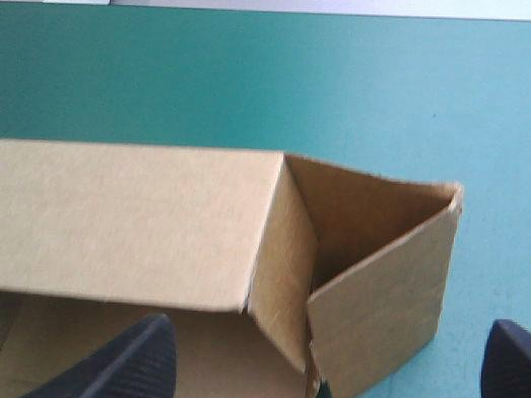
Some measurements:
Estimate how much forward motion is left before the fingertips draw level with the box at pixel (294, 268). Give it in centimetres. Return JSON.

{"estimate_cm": 19.8}

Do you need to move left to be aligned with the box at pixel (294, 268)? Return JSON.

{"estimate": true}

